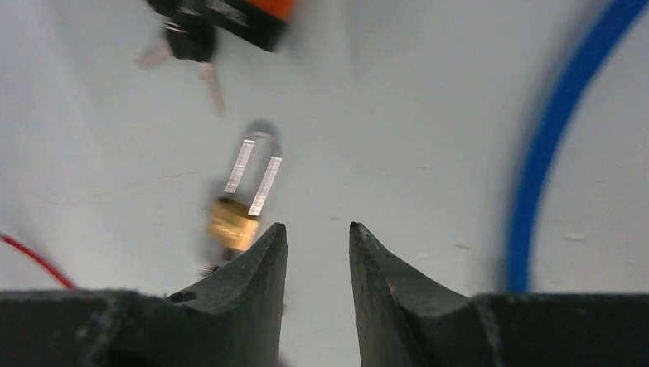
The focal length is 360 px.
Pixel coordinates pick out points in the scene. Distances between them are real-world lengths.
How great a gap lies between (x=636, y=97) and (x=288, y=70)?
162 millimetres

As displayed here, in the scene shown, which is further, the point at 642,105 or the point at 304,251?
the point at 304,251

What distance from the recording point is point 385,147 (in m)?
0.194

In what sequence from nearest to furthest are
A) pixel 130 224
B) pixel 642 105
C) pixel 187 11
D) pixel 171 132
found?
1. pixel 642 105
2. pixel 187 11
3. pixel 171 132
4. pixel 130 224

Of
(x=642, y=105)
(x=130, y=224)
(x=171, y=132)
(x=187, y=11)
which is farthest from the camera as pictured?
(x=130, y=224)

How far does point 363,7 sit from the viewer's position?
0.567 ft

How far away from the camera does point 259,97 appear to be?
202mm

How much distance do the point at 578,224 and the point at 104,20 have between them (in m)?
0.287

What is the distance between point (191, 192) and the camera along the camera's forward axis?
0.237 m

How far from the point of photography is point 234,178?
0.736 ft

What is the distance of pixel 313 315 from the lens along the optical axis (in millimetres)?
247

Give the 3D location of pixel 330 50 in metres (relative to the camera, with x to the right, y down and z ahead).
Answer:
(0.003, -0.068, 0.184)

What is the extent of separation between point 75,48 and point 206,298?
0.226 metres

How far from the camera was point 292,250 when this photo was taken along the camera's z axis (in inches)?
9.16

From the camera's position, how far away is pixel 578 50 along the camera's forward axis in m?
0.154

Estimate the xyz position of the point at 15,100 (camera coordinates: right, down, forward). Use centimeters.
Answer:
(-21.8, -5.8, 24.7)

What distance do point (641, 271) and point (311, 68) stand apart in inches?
7.89

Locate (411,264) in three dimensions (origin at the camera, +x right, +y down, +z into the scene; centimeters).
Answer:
(5.2, 4.9, 21.4)

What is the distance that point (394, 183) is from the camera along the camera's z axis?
20.0 cm

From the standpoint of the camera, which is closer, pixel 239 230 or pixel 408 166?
pixel 408 166

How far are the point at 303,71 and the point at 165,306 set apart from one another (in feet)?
0.549

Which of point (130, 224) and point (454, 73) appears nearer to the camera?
point (454, 73)

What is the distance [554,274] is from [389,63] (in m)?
0.145
